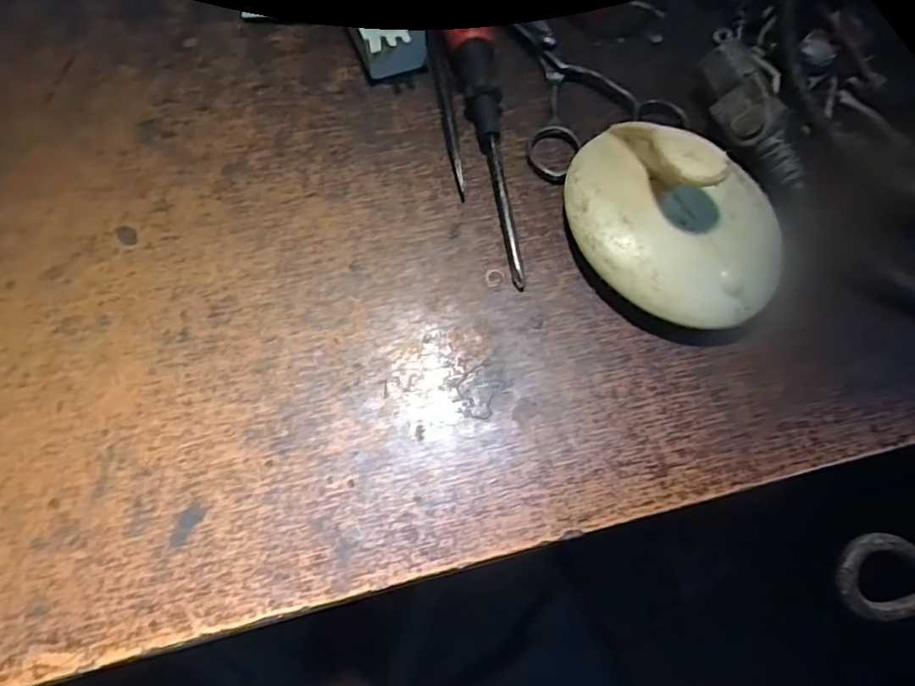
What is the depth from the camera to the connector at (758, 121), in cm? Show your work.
Edge pixels: (718, 42), (802, 188)
True size across the line of sight ≈ 7.0 cm
Apparent size = sqrt((802 - 718)^2 + (188 - 42)^2) = 168 px
Focal length ≈ 570 px
Depth = focal length * true size / apparent size = 570 * 7.0 / 168 = 23.8 cm
